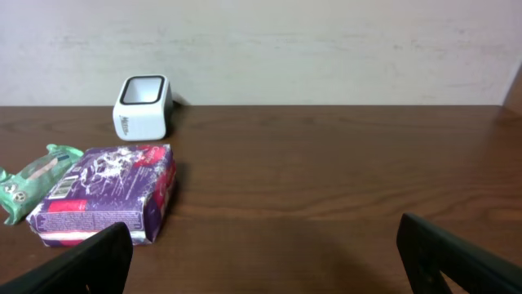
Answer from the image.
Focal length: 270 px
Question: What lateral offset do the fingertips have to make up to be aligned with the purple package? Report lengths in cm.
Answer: 15.6cm left

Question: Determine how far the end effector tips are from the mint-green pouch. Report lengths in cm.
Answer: 35.9cm

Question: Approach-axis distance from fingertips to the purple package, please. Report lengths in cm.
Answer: 16.3cm

